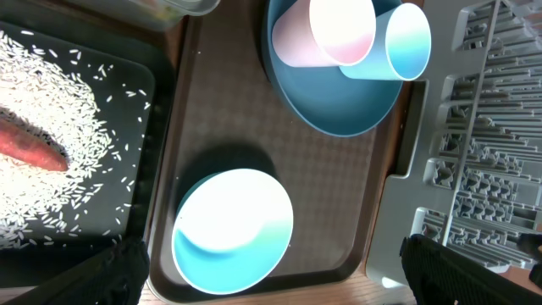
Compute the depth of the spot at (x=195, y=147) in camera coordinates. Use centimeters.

around 26.9 cm

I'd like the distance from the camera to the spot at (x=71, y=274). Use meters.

around 0.066 m

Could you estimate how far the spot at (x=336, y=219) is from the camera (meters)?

around 0.382 m

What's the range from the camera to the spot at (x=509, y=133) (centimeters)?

around 53.8 cm

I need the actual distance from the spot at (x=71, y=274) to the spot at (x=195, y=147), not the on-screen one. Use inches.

around 8.2 in

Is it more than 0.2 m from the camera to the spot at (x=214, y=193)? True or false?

true

